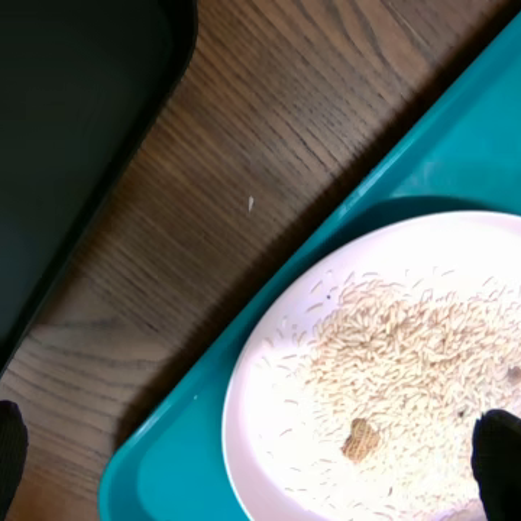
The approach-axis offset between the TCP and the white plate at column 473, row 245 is 4.2 in.
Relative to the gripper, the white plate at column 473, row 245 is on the right.
